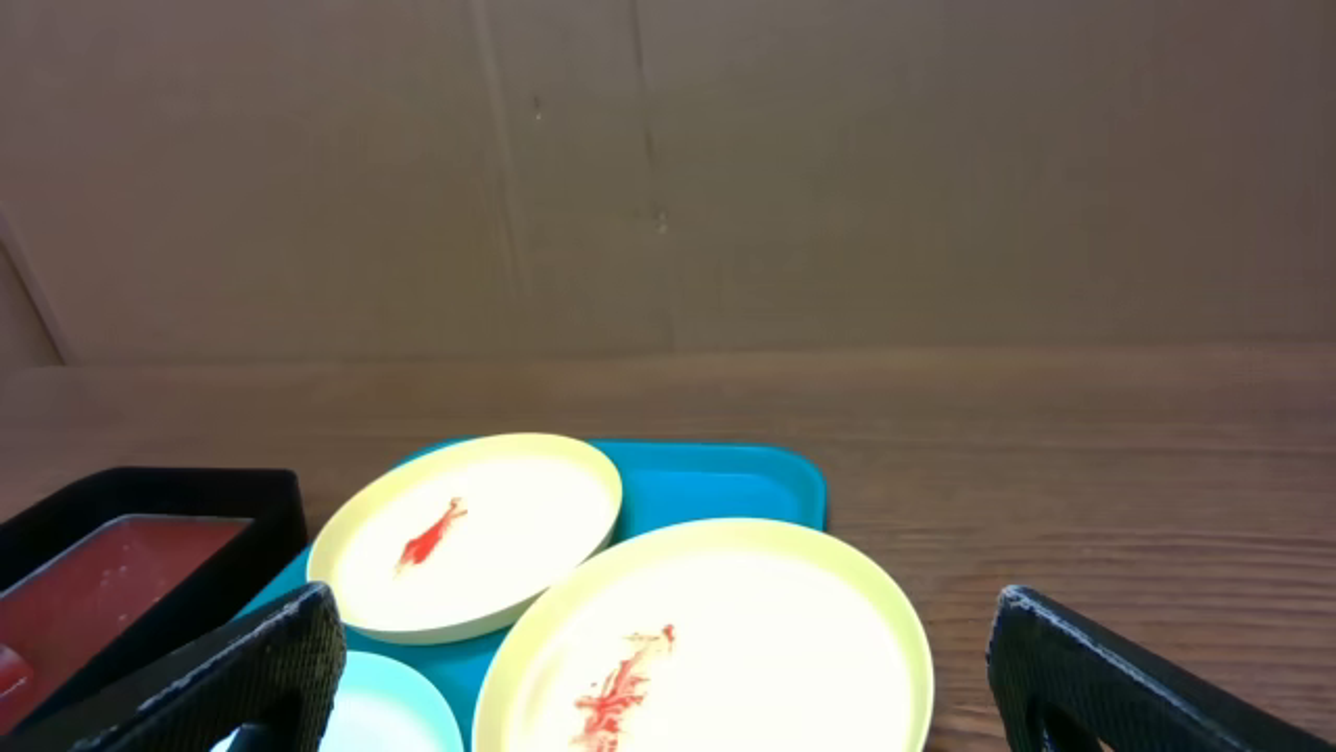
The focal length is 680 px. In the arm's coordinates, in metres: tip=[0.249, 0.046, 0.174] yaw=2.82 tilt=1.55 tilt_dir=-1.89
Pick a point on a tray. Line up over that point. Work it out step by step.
Tray: at (689, 481)
Spot straight below the gripper: below the image
Gap right in the image ≈ -0.005 m
Gap up in the image ≈ 0.293 m
Image right, in the arm's axes = (cos(yaw), sin(yaw)) = (cos(2.82), sin(2.82)) = (-0.949, 0.316)
Image up, in the arm's axes = (-sin(yaw), cos(yaw)) = (-0.316, -0.949)
Move = gap right · image right + gap up · image up = -0.005 · (-0.949, 0.316) + 0.293 · (-0.316, -0.949) = (-0.088, -0.280) m
Target = tip + move = (0.249, 0.046) + (-0.088, -0.280) = (0.161, -0.234) m
Length of the move = √((-0.088)² + (-0.280)²) = 0.294 m
Lined up to begin with (within 0.02 m)? 0.294 ≥ 0.02, so no
